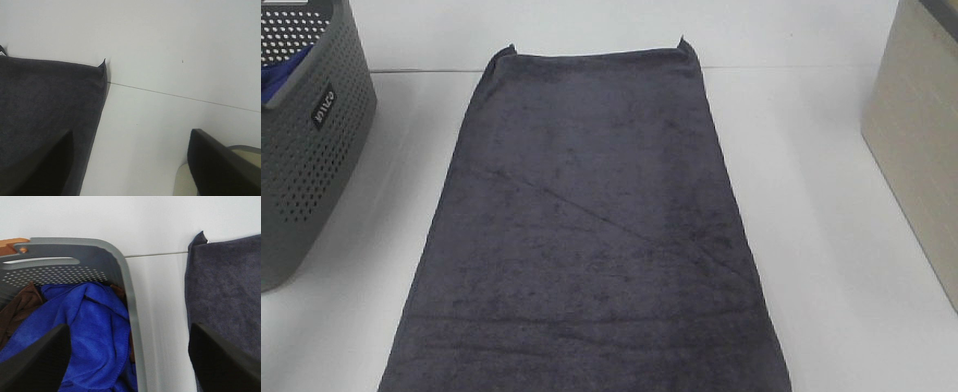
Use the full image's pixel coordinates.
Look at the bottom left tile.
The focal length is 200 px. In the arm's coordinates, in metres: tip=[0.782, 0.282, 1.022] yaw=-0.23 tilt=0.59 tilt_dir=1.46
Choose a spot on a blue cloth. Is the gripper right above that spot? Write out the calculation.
Blue cloth: at (89, 326)
Where the gripper would land: (134, 334)
Gap right in the image: about -0.077 m
Gap up in the image: about 0.010 m
Image right, in the arm's axes = (cos(yaw), sin(yaw)) = (cos(-0.23), sin(-0.23)) = (0.974, -0.228)
Image up, in the arm's axes = (-sin(yaw), cos(yaw)) = (0.228, 0.974)
Move = gap right * image right + gap up * image up = -0.077 * (0.974, -0.228) + 0.010 * (0.228, 0.974) = (-0.073, 0.027) m
Goal = tip + move = (0.782, 0.282) + (-0.073, 0.027) = (0.709, 0.309) m
Length of the move = sqrt((-0.073)^2 + 0.027^2) = 0.078 m
Lined up (within 0.02 m)? 0.078 >= 0.02, so no
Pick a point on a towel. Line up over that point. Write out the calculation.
Towel: at (228, 290)
Where the gripper would land: (134, 334)
Gap right in the image: about 0.190 m
Gap up in the image: about 0.090 m
Image right, in the arm's axes = (cos(yaw), sin(yaw)) = (cos(-0.23), sin(-0.23)) = (0.974, -0.228)
Image up, in the arm's axes = (-sin(yaw), cos(yaw)) = (0.228, 0.974)
Move = gap right * image right + gap up * image up = 0.190 * (0.974, -0.228) + 0.090 * (0.228, 0.974) = (0.206, 0.044) m
Goal = tip + move = (0.782, 0.282) + (0.206, 0.044) = (0.988, 0.326) m
Length of the move = sqrt(0.206^2 + 0.044^2) = 0.211 m
Lined up already (within 0.02 m)? 0.211 >= 0.02, so no
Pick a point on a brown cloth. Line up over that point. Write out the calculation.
Brown cloth: at (16, 310)
Where the gripper would land: (134, 334)
Gap right in the image: about -0.215 m
Gap up in the image: about 0.037 m
Image right, in the arm's axes = (cos(yaw), sin(yaw)) = (cos(-0.23), sin(-0.23)) = (0.974, -0.228)
Image up, in the arm's axes = (-sin(yaw), cos(yaw)) = (0.228, 0.974)
Move = gap right * image right + gap up * image up = -0.215 * (0.974, -0.228) + 0.037 * (0.228, 0.974) = (-0.201, 0.085) m
Goal = tip + move = (0.782, 0.282) + (-0.201, 0.085) = (0.581, 0.367) m
Length of the move = sqrt((-0.201)^2 + 0.085^2) = 0.218 m
Lined up already (within 0.02 m)? 0.218 >= 0.02, so no
